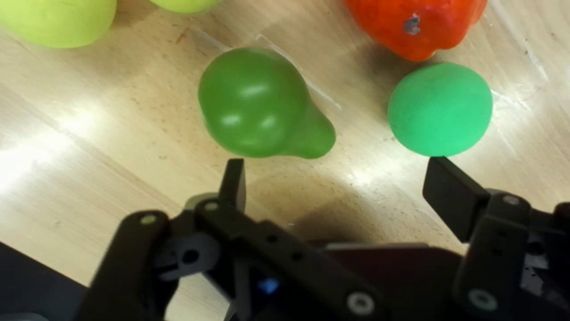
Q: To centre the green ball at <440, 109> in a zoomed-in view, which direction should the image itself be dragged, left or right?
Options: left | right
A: left
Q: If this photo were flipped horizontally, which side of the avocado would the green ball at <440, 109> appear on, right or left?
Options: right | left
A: left
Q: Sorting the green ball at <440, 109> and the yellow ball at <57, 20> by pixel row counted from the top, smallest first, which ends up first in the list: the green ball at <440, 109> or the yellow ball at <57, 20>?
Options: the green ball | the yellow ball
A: the yellow ball
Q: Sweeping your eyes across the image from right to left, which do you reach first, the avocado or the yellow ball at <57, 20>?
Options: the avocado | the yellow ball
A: the avocado
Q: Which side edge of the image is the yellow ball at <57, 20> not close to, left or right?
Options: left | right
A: right
